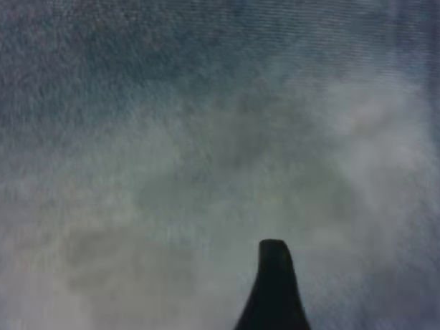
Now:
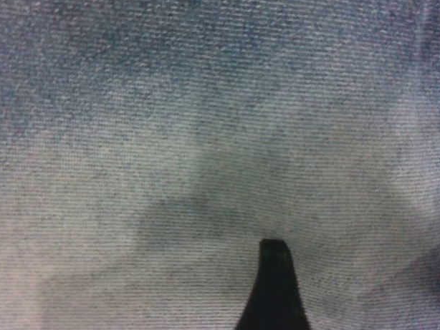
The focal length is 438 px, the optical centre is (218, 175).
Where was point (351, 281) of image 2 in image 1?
[346, 233]
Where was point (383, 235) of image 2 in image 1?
[369, 199]
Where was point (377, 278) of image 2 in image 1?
[365, 231]
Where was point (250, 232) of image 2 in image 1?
[273, 194]
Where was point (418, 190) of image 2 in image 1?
[395, 167]
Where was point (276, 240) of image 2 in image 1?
on the gripper
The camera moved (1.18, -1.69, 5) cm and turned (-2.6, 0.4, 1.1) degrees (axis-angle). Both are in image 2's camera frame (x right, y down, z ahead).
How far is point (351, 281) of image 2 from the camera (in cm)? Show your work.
Match in image 1: (346, 233)
Lens distortion: small
Without the rotation = (346, 233) rotated by (2.6, -0.4, -1.1) degrees = (343, 210)
Parallax in y = 210 - 281 = -71 px
Pixels from centre = 210 - 175 = 35 px
Depth = (focal length * move down - pixels from centre * move ahead) / parallax = (438 * (-1.69) - 35 * 5) / (-71) = (-740.22 - 175) / (-71) = -915.22 / (-71) = 12.9 cm
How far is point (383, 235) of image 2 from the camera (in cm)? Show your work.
Match in image 1: (369, 199)
Lens distortion: small
Without the rotation = (369, 199) rotated by (2.6, -0.4, -1.1) degrees = (366, 176)
Parallax in y = 176 - 235 = -59 px
Pixels from centre = 176 - 175 = 1 px
Depth = (focal length * move down - pixels from centre * move ahead) / parallax = (438 * (-1.69) - 1 * 5) / (-59) = (-740.22 - 5) / (-59) = -745.22 / (-59) = 12.6 cm
